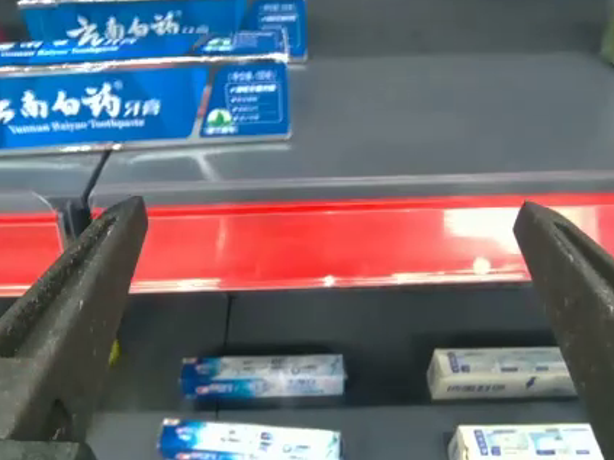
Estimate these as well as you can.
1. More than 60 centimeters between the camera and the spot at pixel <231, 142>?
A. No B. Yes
A. No
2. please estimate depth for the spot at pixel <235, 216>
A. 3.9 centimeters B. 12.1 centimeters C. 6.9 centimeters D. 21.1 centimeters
D. 21.1 centimeters
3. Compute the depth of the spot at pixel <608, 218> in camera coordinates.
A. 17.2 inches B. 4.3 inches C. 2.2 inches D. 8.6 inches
D. 8.6 inches
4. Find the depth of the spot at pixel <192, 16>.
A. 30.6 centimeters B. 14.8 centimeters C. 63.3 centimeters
A. 30.6 centimeters
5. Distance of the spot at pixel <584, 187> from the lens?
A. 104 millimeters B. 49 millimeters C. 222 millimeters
C. 222 millimeters
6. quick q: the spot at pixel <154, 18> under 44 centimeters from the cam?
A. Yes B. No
A. Yes
